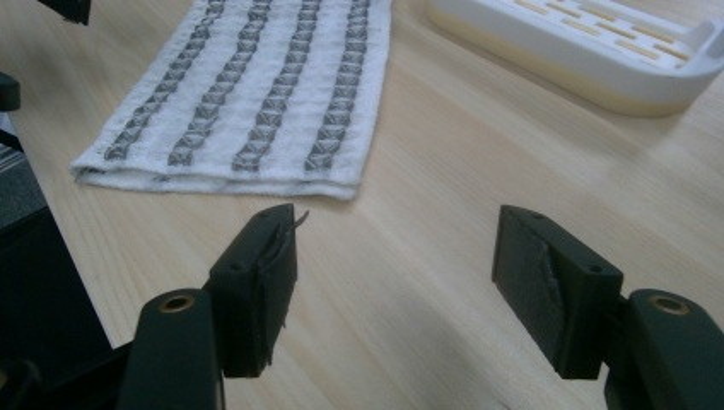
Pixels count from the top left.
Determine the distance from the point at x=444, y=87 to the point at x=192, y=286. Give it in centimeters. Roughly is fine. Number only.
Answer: 16
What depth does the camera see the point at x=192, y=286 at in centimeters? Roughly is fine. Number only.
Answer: 15
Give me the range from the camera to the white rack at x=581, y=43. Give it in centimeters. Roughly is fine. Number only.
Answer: 18
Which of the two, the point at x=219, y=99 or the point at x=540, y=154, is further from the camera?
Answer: point at x=219, y=99
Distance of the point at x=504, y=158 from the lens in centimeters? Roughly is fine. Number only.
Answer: 17
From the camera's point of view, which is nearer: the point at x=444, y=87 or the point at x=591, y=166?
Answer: point at x=591, y=166
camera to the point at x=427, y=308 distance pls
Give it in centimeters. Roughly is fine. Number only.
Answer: 14
